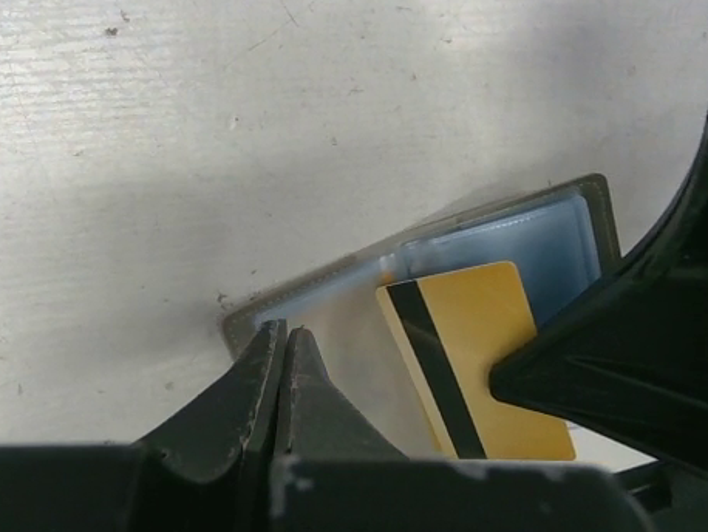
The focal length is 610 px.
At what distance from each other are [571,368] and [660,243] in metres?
0.055

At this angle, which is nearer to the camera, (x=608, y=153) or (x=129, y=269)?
(x=129, y=269)

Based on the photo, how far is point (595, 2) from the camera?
25.8 centimetres

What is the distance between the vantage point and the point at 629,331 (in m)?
0.188

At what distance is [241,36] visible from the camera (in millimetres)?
205

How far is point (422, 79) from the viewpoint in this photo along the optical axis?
23.4cm

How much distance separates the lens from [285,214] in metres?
0.222

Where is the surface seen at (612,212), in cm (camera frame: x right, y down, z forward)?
(11.5, -2.4, 27.9)

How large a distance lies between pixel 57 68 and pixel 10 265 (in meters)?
0.065

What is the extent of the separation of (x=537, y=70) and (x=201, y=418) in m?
0.217

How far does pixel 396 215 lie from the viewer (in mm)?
239

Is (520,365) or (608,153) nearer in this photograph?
(520,365)

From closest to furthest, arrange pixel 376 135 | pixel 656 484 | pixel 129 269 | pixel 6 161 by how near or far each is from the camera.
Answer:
pixel 6 161
pixel 129 269
pixel 376 135
pixel 656 484

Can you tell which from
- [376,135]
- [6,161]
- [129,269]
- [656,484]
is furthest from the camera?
[656,484]

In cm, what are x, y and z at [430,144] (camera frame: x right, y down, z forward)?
(2.9, -4.7, 24.0)

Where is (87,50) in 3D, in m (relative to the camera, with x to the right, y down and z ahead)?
(-0.085, -0.069, 0.187)

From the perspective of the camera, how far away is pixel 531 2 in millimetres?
246

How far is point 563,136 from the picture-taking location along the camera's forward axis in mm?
263

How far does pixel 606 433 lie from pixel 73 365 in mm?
180

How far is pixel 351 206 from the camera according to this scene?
0.759 ft

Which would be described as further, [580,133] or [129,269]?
[580,133]

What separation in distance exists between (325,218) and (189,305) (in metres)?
0.059
